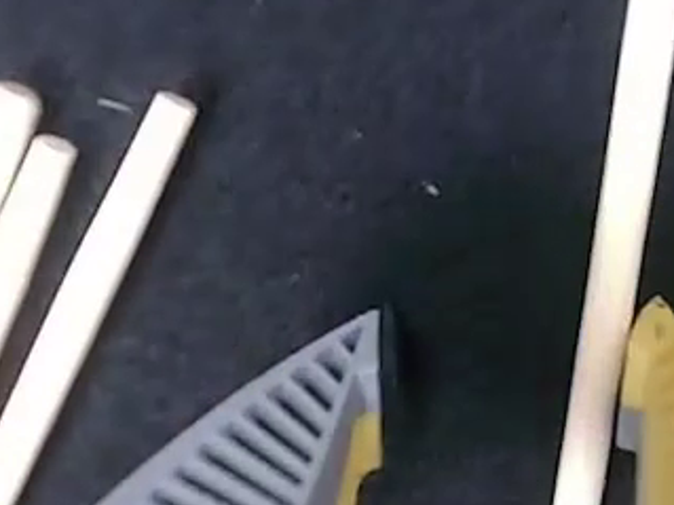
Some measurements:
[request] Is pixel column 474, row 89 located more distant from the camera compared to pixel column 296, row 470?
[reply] Yes
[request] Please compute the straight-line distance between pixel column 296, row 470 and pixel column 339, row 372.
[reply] Roughly 2 centimeters
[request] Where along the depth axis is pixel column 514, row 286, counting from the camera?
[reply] Roughly 14 centimeters
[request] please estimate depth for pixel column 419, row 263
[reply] Roughly 14 centimeters
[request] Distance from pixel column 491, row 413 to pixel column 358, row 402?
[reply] Roughly 4 centimeters
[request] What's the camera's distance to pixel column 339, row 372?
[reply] Roughly 12 centimeters
